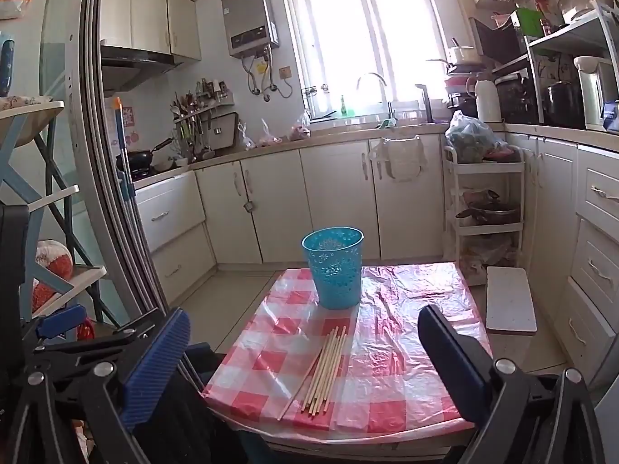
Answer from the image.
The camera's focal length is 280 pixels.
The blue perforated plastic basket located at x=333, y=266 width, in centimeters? My estimate is 11.4 centimeters.
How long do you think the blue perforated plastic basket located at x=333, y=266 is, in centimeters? It's about 19.5 centimeters long.
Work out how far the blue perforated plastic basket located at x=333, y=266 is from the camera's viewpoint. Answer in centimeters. About 57.3 centimeters from the camera.
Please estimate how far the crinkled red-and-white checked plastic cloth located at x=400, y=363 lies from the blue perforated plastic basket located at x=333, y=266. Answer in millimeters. It's about 240 millimeters.
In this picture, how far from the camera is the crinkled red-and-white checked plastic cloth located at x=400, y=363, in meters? It's about 0.426 meters away.
